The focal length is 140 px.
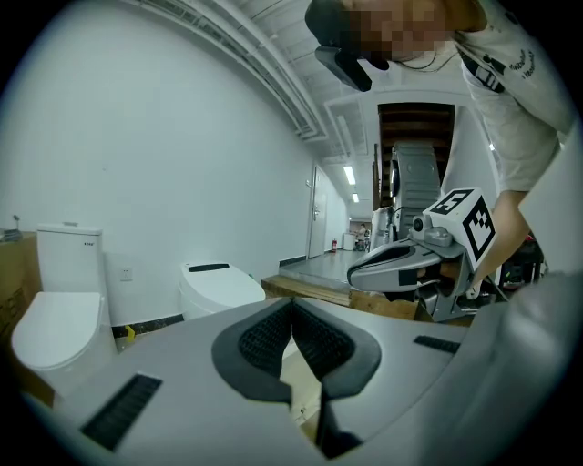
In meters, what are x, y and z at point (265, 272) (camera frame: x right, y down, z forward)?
(-0.317, 0.536, 1.717)

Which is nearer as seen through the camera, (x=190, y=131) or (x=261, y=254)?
(x=190, y=131)

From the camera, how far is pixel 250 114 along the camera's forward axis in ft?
4.092

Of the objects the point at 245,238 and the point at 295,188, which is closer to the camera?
the point at 245,238

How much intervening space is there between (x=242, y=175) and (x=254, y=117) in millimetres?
758

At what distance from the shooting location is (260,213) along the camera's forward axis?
1566 mm

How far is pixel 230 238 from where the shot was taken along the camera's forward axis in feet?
4.108

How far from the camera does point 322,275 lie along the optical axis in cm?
174.2

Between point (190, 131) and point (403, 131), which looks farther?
point (403, 131)

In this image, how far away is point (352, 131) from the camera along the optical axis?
2196mm

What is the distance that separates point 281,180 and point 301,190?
61.4 centimetres

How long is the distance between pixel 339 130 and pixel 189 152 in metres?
2.314

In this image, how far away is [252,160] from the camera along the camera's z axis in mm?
1390

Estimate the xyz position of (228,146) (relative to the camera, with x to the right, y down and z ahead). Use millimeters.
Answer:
(-580, -799, 1111)

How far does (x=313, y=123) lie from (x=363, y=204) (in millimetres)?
3884

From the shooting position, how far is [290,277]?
6.011 feet

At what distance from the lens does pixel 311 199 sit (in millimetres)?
2792
